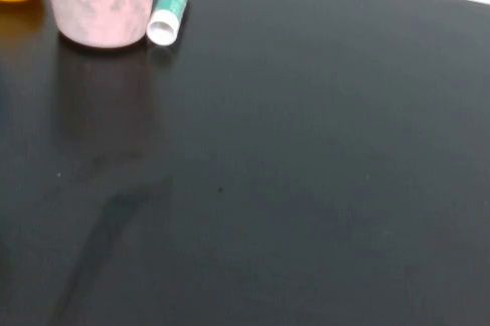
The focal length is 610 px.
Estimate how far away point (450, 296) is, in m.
0.305
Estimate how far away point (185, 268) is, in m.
0.284
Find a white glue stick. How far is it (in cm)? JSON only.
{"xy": [166, 18], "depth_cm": 43.5}
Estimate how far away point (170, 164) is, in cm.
33.6
